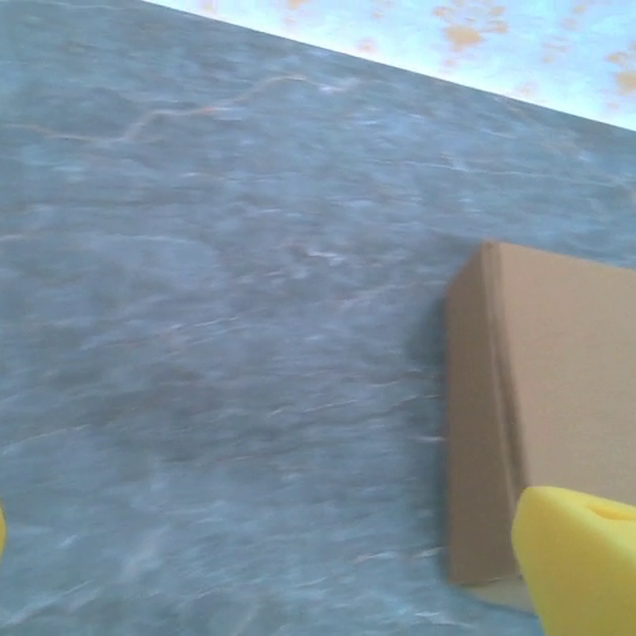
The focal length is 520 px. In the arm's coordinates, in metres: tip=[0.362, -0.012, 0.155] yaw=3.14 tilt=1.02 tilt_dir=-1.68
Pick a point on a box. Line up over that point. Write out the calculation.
Box: at (565, 345)
Going straight down, the gripper lands at: (202, 586)
Gap right in the image ≈ 0.157 m
Gap up in the image ≈ 0.094 m
Image right, in the arm's axes = (cos(yaw), sin(yaw)) = (cos(3.14), sin(3.14)) = (-1.000, 0.002)
Image up, in the arm's axes = (-sin(yaw), cos(yaw)) = (-0.002, -1.000)
Move = gap right · image right + gap up · image up = 0.157 · (-1.000, 0.002) + 0.094 · (-0.002, -1.000) = (-0.157, -0.094) m
Goal = tip + move = (0.362, -0.012) + (-0.157, -0.094) = (0.205, -0.106) m
Length of the move = √((-0.157)² + (-0.094)²) = 0.183 m
Already lined up (within 0.02 m)? 0.183 ≥ 0.02, so no
